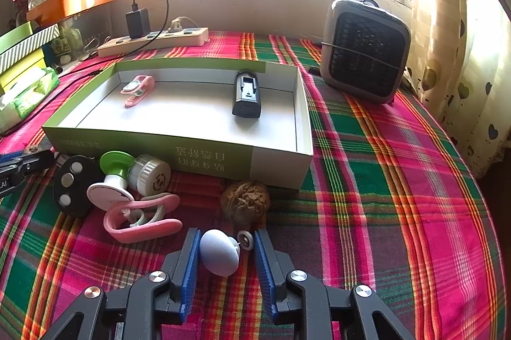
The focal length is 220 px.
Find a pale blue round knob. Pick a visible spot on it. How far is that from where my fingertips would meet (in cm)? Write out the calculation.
Where the fingertips would meet: pixel (226, 240), depth ≈ 12.9 cm
Pale blue round knob: pixel (219, 257), depth ≈ 10.1 cm
Ahead = object depth - fingertip depth = 10.1 - 12.9 = -2.8 cm
Right of the fingertips ≈ -0.3 cm
Down from the fingertips ≈ 0.1 cm
Straight-line distance = √(ahead² + right² + down²) = √((-2.8)² + (-0.3)² + 0.1²) = 2.8 cm
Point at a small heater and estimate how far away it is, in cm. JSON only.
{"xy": [365, 52], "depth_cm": 19.0}
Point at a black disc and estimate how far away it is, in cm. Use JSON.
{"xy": [72, 185], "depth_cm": 12.7}
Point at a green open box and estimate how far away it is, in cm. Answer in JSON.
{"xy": [276, 158], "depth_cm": 13.3}
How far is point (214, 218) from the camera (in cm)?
13.7
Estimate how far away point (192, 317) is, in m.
0.10
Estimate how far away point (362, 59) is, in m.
0.20
